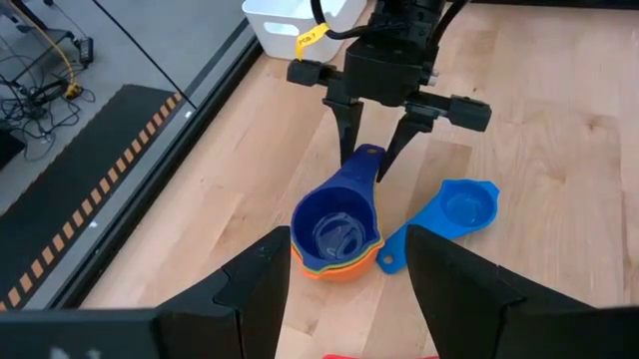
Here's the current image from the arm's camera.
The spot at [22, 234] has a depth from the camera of 165.7 cm.
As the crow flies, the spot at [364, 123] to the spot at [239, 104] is 19.4 cm.
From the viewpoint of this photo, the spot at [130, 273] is 36.4 cm away.
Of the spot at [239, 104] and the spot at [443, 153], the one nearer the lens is the spot at [443, 153].
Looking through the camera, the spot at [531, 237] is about 30.4 cm away.
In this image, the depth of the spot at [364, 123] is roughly 41.8 cm.
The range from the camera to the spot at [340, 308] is 30.3 cm.
